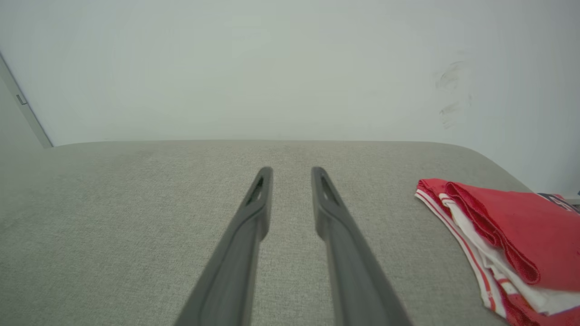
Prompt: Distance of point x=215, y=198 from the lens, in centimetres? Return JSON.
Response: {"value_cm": 31.6}

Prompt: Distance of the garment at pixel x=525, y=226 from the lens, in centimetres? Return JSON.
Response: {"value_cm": 20.0}

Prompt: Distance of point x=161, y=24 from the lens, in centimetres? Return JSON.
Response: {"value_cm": 58.6}

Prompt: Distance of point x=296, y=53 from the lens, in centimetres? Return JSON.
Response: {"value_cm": 57.9}

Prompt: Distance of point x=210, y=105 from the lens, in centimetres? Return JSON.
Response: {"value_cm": 67.7}

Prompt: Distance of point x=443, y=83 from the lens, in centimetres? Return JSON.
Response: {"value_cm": 57.1}

